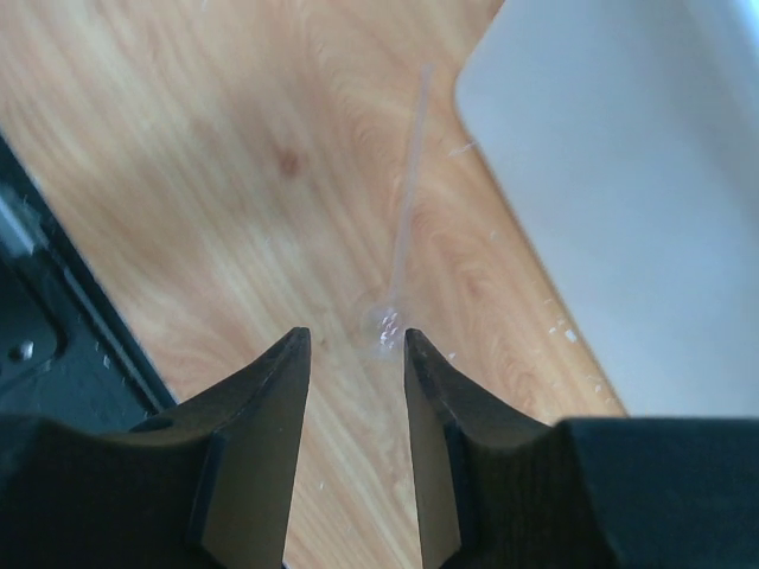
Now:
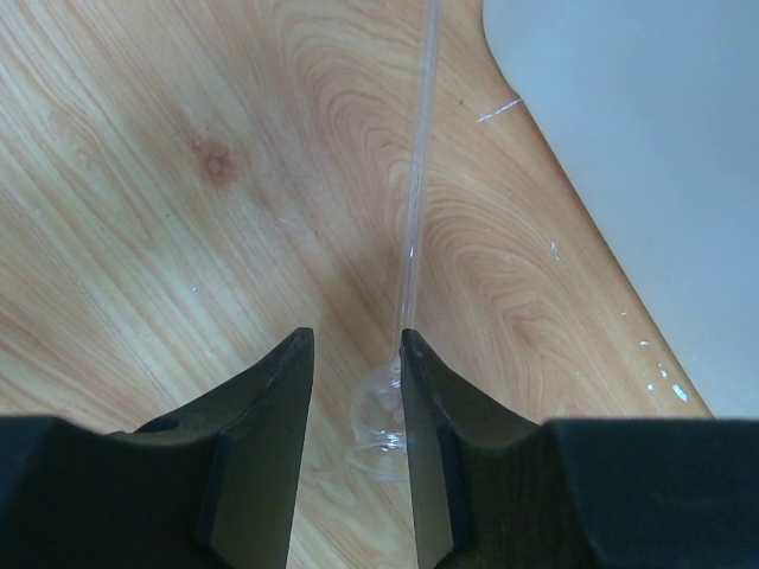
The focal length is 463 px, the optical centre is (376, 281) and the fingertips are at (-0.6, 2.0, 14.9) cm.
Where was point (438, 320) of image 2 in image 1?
[418, 273]
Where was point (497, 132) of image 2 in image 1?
[460, 162]
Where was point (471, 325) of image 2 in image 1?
[439, 280]
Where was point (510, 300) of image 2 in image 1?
[465, 265]
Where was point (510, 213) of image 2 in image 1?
[466, 212]
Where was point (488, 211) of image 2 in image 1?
[452, 209]
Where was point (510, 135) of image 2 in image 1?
[467, 165]
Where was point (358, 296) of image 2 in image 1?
[370, 254]
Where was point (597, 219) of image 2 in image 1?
[519, 220]
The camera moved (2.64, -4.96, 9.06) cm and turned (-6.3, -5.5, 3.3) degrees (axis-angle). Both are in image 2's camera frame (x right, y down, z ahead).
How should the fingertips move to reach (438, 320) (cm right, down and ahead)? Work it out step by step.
In image 1: (418, 273)
Lens distortion: small
Without the rotation = (418, 273) rotated by (6.3, 5.5, -3.3) degrees = (462, 218)
Parallax in y = 218 - 320 = -102 px
Pixels from centre = 218 - 281 = -63 px
Depth = (focal length × move down - pixels from centre × move ahead) / parallax = (463 × (-4.96) - (-63) × 9.06) / (-102) = (-2296.48 - (-570.78)) / (-102) = -1725.7 / (-102) = 16.9 cm
Right of the camera = (x - centre x) × depth / focal length = (438 - 376) × 16.9 / 463 = 2.3 cm
Down from the camera = (y - centre y) × depth / focal length = (320 - 281) × 16.9 / 463 = 1.4 cm
Offset = (right, down, depth) - fingertips = (2.3, 1.4, 16.9) - (-0.6, 2.0, 14.9) = (2.9, -0.6, 2.0) cm
Is that point where the fingertips would close? no
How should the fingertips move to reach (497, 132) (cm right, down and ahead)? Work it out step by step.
In image 1: (460, 162)
Lens distortion: small
Without the rotation = (460, 162) rotated by (6.3, 5.5, -3.3) degrees = (502, 96)
Parallax in y = 96 - 132 = -36 px
Pixels from centre = 96 - 281 = -185 px
Depth = (focal length × move down - pixels from centre × move ahead) / parallax = (463 × (-4.96) - (-185) × 9.06) / (-36) = (-2296.48 - (-1676.1)) / (-36) = -620.38 / (-36) = 17.2 cm
Right of the camera = (x - centre x) × depth / focal length = (497 - 376) × 17.2 / 463 = 4.5 cm
Down from the camera = (y - centre y) × depth / focal length = (132 - 281) × 17.2 / 463 = -5.5 cm
Offset = (right, down, depth) - fingertips = (4.5, -5.5, 17.2) - (-0.6, 2.0, 14.9) = (5.1, -7.5, 2.3) cm
Is that point where the fingertips would close? no
